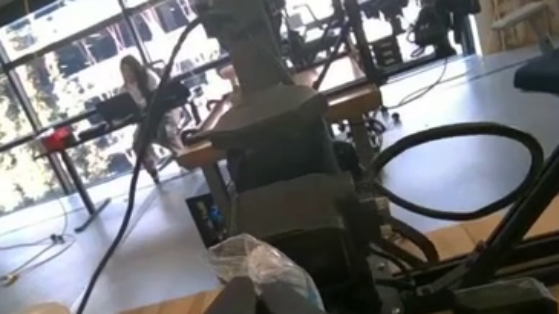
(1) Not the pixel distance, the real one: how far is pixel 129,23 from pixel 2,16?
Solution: Approximately 4.1 feet.
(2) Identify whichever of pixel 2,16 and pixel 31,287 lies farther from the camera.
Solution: Pixel 2,16.
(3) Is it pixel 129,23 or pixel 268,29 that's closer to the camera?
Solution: Pixel 268,29.
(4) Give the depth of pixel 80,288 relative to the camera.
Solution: Approximately 10.3 feet.
